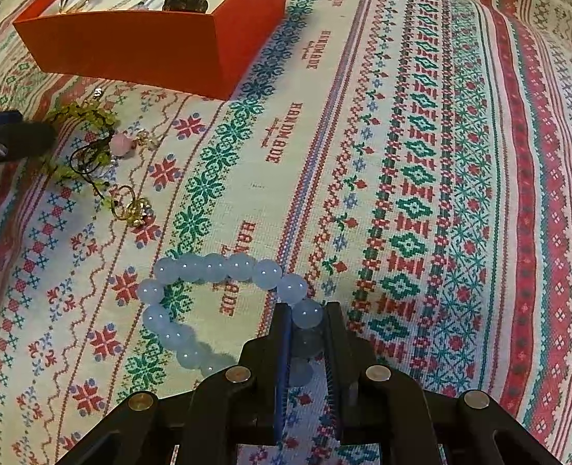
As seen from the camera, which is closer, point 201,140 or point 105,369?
point 105,369

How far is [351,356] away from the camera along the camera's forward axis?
0.275 feet

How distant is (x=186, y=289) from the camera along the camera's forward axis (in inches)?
5.08

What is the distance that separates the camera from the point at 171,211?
140 mm

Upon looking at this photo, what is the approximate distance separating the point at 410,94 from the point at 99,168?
175mm

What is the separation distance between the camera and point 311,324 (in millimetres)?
120

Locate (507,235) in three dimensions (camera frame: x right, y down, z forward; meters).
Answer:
(0.109, 0.002, 0.131)

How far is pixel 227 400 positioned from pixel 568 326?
16.5 centimetres

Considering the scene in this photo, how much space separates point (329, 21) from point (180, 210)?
16.0 centimetres

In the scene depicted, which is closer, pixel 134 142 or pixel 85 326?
pixel 85 326

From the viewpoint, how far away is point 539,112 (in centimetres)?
15.8

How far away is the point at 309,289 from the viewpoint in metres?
0.126

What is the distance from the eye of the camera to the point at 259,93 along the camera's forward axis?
16.3 centimetres

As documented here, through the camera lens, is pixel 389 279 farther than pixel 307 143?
No

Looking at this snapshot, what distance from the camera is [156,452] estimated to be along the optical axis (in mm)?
56

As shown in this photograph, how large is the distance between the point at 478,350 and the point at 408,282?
0.150 ft

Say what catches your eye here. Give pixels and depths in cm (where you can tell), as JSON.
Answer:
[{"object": "open red cardboard box", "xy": [162, 38], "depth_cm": 12.6}, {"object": "olive-green beaded bracelet", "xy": [87, 141]}, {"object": "patterned knitted bedspread", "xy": [437, 178], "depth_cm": 14.0}, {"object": "round-bead bracelet", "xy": [224, 313]}, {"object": "small gold ring", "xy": [128, 201]}]

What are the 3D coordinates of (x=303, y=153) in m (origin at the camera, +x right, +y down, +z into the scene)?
(0.008, -0.037, 0.146)
